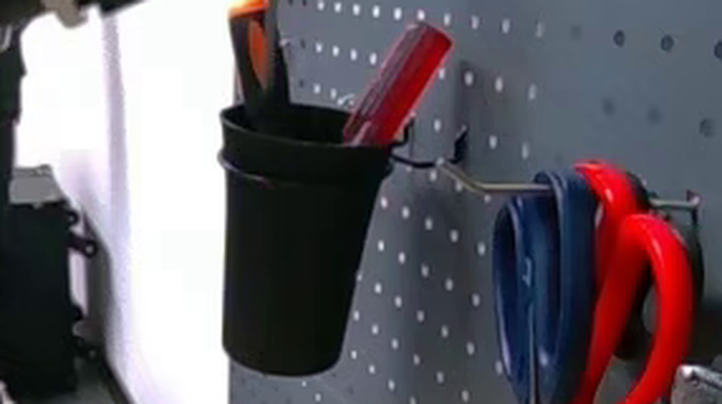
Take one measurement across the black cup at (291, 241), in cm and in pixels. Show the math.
True size ≈ 6.1 cm
Endpoints: (228, 241), (364, 241)
Size in pixels = 364 - 228 = 136 px
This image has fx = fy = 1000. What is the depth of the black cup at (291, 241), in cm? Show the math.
Distance = focal length × true size / size in pixels = 1000 × 6.1 / 136 = 44.9 cm
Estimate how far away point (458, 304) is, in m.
0.473
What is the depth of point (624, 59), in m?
0.343
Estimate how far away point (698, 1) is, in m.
0.310
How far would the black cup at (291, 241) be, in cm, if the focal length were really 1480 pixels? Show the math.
Distance = focal length × true size / size in pixels = 1480 × 6.1 / 136 = 66.4 cm
